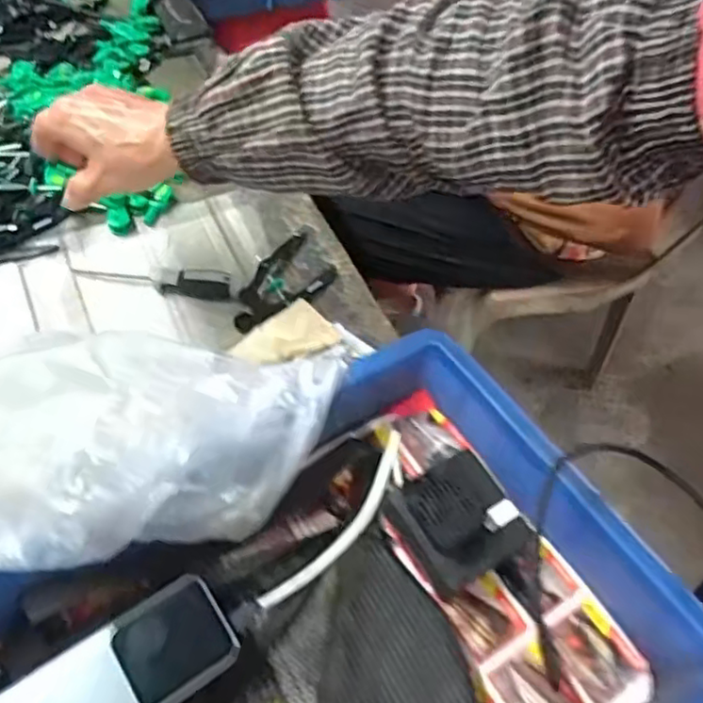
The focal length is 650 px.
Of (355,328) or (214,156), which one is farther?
(355,328)

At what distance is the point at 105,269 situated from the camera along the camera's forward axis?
585 millimetres

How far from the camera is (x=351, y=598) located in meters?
0.42

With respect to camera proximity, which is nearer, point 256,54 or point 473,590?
point 256,54

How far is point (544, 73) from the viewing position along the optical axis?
283mm

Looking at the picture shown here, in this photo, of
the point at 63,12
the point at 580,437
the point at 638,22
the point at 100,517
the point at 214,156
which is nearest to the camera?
the point at 638,22

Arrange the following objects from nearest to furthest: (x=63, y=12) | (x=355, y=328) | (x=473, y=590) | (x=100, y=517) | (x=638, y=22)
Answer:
(x=638, y=22), (x=100, y=517), (x=473, y=590), (x=355, y=328), (x=63, y=12)

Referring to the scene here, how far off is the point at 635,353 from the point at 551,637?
110.4 cm

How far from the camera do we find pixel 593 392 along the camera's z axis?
134.4 centimetres

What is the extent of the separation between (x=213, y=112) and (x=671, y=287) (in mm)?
1487

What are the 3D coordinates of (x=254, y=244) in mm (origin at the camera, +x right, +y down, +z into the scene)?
(-93, -103, 622)

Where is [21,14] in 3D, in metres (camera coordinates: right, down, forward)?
(-0.421, -0.429, 0.825)

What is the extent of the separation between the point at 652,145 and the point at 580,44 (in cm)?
5.2

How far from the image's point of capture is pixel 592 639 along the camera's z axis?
423mm

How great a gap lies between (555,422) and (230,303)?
0.93m

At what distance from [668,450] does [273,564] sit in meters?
1.12

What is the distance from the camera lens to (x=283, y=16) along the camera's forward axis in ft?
3.95

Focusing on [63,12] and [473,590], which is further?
[63,12]

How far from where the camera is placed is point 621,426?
4.318 ft

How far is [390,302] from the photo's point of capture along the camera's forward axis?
4.529ft

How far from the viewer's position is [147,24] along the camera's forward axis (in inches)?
33.15

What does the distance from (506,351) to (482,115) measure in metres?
1.19

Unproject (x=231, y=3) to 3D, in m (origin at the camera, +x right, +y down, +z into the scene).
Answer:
(-0.221, -0.640, 1.190)
